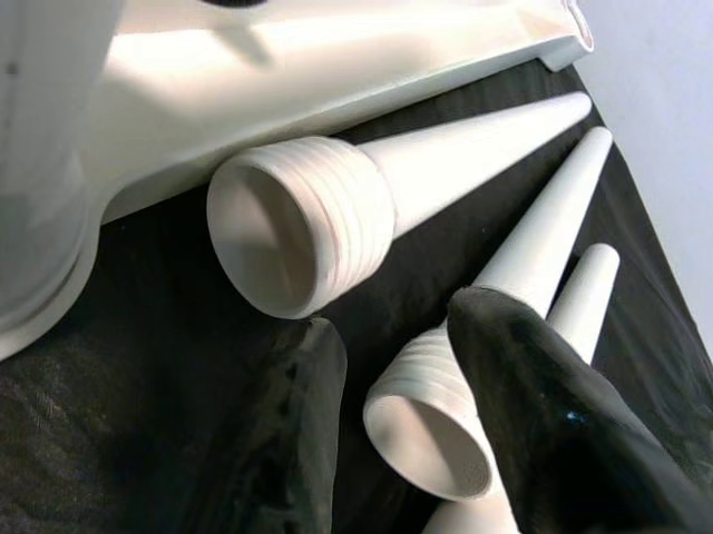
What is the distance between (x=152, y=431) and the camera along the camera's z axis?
0.385 feet

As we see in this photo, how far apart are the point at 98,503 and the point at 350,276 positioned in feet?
0.265

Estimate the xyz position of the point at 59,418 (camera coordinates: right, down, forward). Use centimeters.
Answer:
(-6.9, 3.7, 10.5)

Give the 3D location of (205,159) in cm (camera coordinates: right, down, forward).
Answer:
(-4.2, -2.8, 12.6)

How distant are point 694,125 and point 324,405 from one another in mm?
604

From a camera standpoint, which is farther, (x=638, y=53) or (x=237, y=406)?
(x=638, y=53)

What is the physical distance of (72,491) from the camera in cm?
10.3

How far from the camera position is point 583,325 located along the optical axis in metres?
0.253

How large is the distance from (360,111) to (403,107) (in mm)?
58

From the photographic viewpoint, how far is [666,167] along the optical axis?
1.740ft

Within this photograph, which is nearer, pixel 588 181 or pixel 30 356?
pixel 30 356

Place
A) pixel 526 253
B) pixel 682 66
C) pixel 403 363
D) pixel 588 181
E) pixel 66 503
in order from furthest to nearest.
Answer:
1. pixel 682 66
2. pixel 588 181
3. pixel 526 253
4. pixel 403 363
5. pixel 66 503

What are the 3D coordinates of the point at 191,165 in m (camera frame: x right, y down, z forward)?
(-0.045, -0.026, 0.123)

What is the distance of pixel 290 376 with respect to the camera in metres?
0.072

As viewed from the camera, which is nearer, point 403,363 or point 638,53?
point 403,363

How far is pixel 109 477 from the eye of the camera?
108mm

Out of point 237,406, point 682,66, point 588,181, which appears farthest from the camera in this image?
point 682,66

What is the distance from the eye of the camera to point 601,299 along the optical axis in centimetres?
28.9

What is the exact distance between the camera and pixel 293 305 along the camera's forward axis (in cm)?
12.2

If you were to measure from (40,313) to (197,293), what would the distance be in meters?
0.039

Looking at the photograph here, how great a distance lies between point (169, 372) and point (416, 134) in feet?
0.443

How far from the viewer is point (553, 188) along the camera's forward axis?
30.9 centimetres

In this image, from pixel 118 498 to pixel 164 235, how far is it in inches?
2.67
